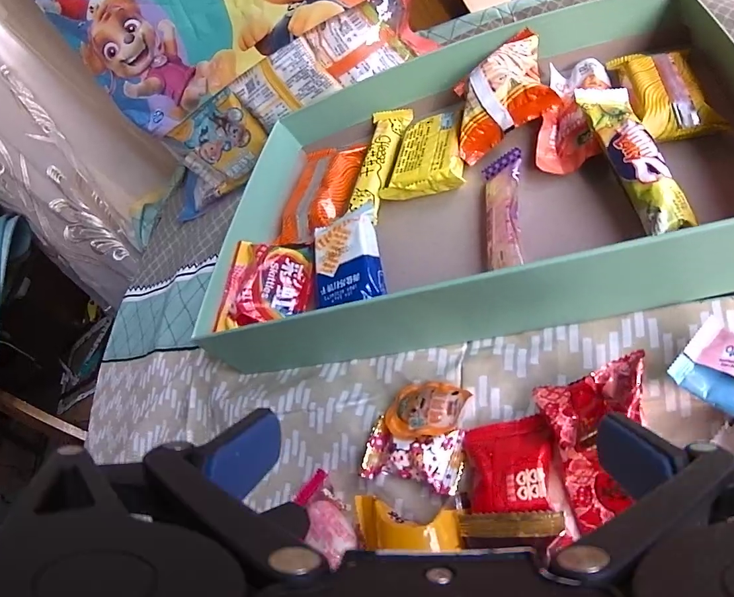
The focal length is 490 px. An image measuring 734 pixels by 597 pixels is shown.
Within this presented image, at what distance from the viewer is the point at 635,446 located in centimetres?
9.3

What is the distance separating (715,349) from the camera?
0.174m

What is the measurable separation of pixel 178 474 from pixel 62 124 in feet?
2.242

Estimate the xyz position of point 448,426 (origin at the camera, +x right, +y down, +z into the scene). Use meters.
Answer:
(0.040, 0.065, 0.242)

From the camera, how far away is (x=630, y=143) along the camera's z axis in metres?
0.238

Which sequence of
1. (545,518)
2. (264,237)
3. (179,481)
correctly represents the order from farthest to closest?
(264,237), (545,518), (179,481)

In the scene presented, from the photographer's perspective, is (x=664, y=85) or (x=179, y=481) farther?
(x=664, y=85)

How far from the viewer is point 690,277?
0.193 metres

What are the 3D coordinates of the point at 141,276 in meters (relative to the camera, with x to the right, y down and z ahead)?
(-0.286, -0.027, 0.577)

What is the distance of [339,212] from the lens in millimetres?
393

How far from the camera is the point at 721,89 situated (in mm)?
244

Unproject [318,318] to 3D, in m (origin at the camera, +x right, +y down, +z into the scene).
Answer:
(-0.027, 0.011, 0.273)

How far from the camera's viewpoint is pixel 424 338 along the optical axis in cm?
27.7

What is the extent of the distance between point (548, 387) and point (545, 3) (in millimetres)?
384

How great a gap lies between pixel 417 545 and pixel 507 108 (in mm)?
269

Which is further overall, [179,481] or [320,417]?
[320,417]

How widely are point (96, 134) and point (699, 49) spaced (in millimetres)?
727

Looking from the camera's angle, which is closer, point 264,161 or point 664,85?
point 664,85

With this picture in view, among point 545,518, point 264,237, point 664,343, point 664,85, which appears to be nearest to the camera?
point 545,518

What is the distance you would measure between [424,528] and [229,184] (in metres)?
0.441

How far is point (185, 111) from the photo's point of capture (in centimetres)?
47.3

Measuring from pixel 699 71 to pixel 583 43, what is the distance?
100 millimetres

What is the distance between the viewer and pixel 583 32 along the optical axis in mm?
319
